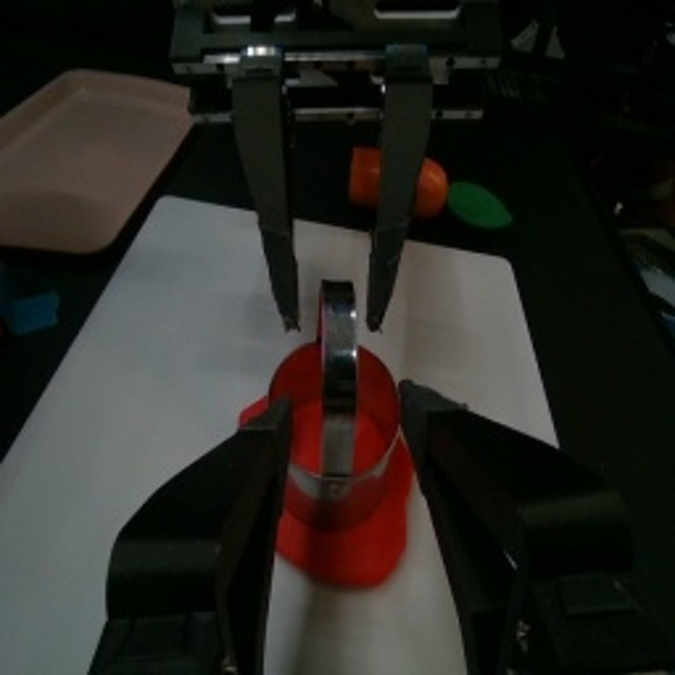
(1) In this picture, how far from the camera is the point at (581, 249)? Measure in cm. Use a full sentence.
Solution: The point at (581, 249) appears at a camera distance of 34.5 cm.
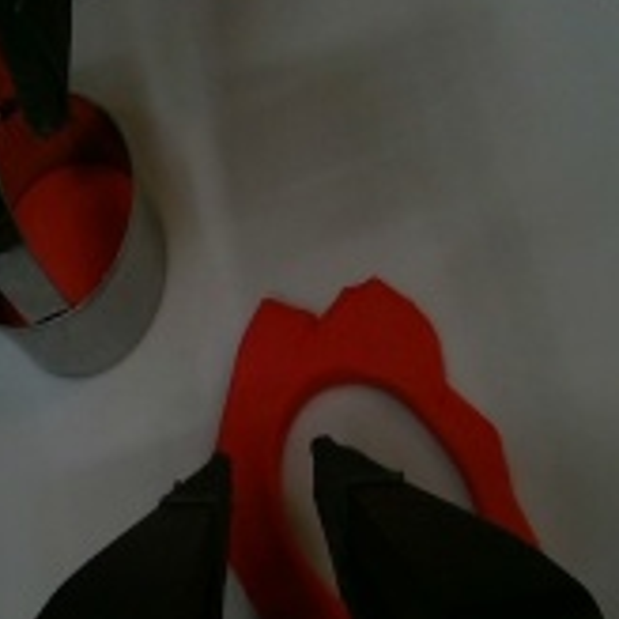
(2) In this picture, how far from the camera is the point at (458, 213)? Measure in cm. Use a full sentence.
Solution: The point at (458, 213) appears at a camera distance of 19.7 cm.
